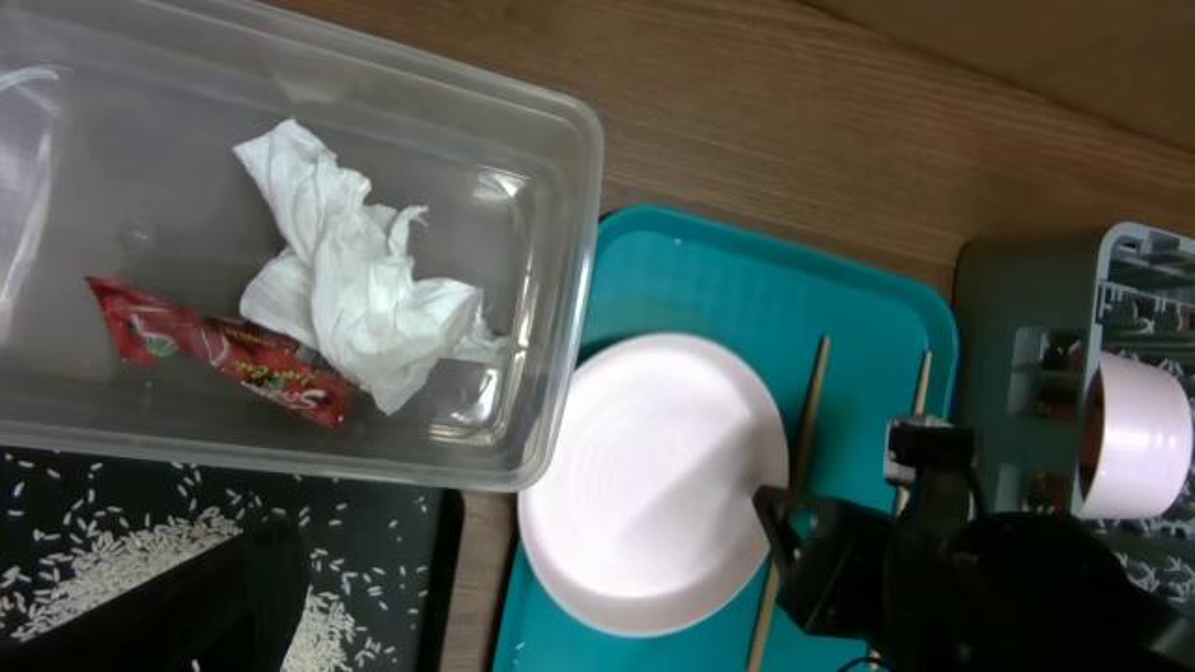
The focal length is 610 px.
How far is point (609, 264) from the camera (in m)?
0.393
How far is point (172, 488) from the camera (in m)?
0.323
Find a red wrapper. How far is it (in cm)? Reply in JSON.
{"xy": [159, 329], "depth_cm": 30.1}
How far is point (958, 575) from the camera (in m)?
0.078
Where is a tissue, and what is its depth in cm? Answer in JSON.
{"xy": [333, 292], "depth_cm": 30.0}
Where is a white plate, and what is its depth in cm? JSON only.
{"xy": [645, 542], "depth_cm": 39.7}
